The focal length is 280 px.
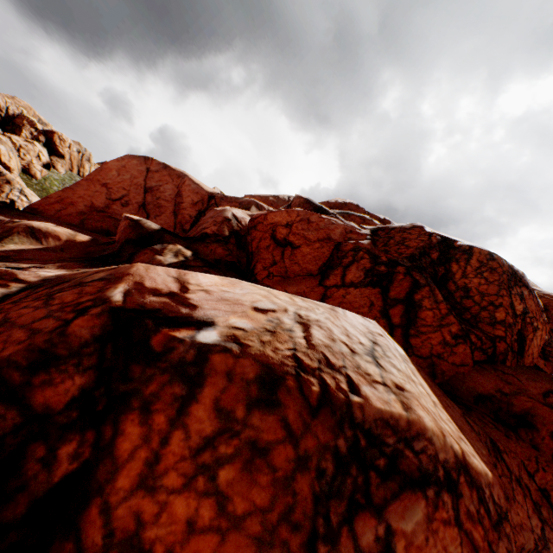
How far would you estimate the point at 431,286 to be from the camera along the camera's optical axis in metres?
12.8

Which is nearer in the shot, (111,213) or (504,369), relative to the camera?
(504,369)

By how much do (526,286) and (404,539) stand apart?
658 inches

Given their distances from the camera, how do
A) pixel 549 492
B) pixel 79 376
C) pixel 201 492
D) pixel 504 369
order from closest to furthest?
1. pixel 201 492
2. pixel 79 376
3. pixel 549 492
4. pixel 504 369

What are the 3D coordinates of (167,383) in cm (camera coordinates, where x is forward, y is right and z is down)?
(400, -158, 154)

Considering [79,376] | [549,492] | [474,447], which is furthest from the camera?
[549,492]

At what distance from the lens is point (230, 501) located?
335 cm

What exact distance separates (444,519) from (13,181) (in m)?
36.4

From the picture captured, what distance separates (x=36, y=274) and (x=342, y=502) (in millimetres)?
8001

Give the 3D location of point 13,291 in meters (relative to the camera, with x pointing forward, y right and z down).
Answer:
(6.05, -5.75, 0.33)

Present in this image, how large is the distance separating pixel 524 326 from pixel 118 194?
32347mm

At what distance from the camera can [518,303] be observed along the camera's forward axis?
546 inches

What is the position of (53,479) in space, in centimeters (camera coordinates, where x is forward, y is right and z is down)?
(357, -289, 263)

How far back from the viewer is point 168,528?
3311mm

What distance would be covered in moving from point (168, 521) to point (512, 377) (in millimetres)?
14489

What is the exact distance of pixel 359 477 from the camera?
148 inches

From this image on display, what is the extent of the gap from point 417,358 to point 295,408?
10.8 m

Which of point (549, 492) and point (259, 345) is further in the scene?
point (549, 492)

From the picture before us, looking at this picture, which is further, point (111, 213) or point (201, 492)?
point (111, 213)

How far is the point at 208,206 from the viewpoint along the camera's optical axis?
25281 mm

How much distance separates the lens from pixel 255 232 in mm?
15750

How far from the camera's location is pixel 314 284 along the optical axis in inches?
534

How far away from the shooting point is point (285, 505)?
10.8 feet
